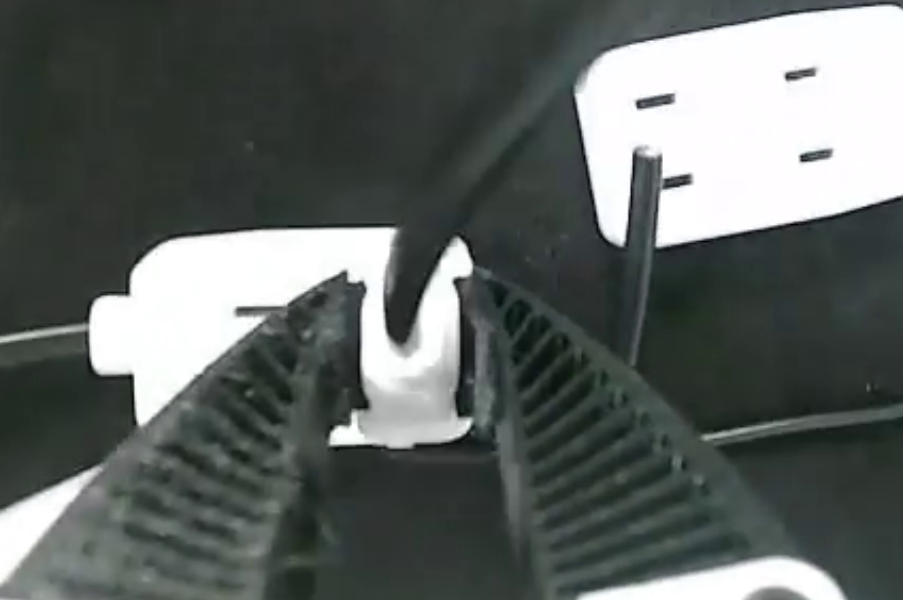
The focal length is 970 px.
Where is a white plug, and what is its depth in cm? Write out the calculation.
Position in the image: (786, 120)
Edge pixels: (755, 23), (792, 221)
Span in pixels = sqrt((792 - 755)**2 + (221 - 23)**2) = 201 px
Real span ~ 2.9 cm
Distance from the camera = focal length * real span / span in pixels = 970 * 2.9 / 201 = 14.0 cm
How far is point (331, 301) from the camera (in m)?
0.125
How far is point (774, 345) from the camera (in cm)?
15.7
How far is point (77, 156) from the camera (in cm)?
15.9
